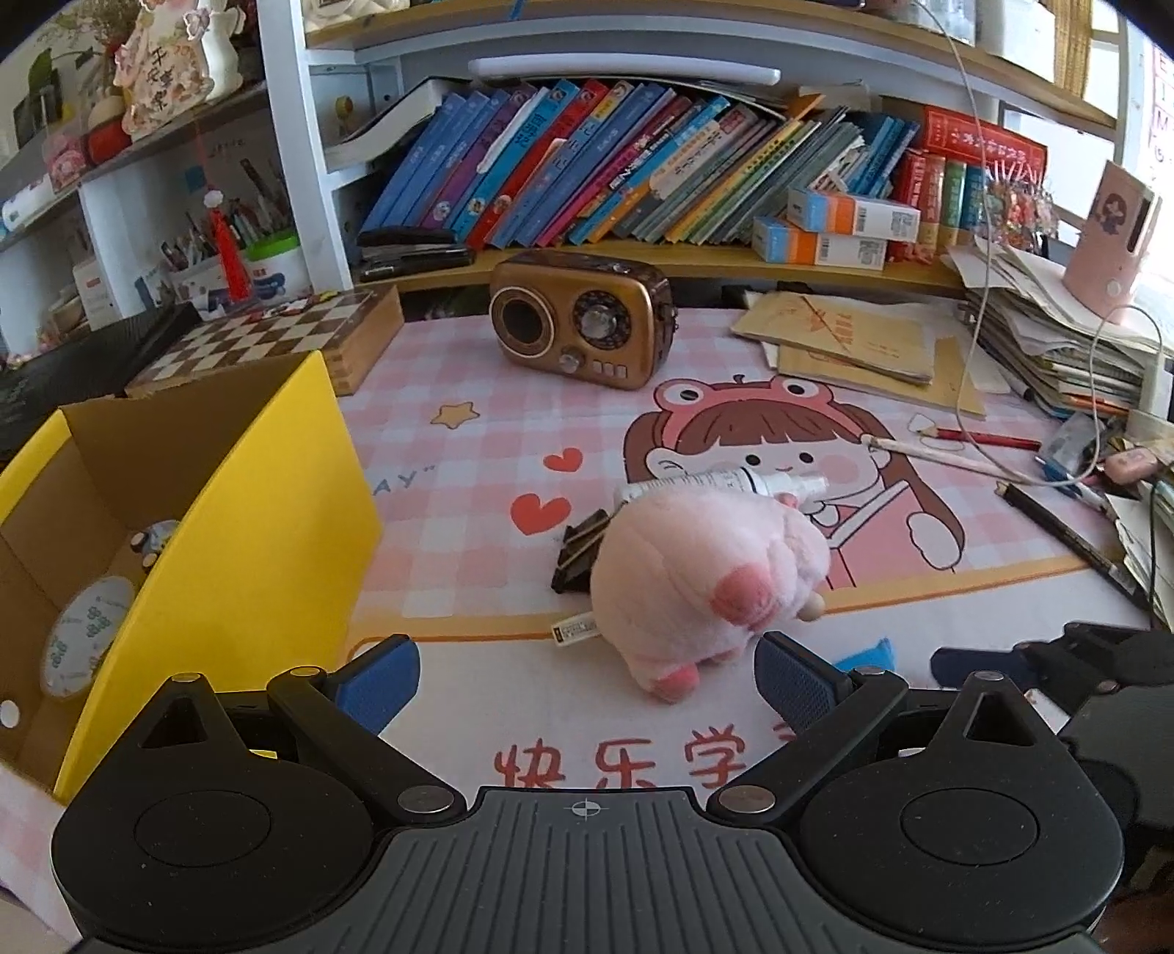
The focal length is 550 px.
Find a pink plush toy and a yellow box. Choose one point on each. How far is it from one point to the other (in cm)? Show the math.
Pink plush toy: pixel (695, 571), depth ~ 17.8 cm
Yellow box: pixel (246, 455), depth ~ 17.3 cm
Gap in the image plane ~ 16.6 cm
Depth gap = 17.8 - 17.3 = 0.5 cm
Distance = sqrt(gap in the image plane**2 + depth gap**2) = sqrt(16.6**2 + 0.5**2) = 16.6 cm
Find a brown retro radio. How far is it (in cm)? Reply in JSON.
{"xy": [596, 319], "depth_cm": 35.7}
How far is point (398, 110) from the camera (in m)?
0.407
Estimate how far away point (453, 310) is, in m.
0.566
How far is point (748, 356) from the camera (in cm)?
43.2
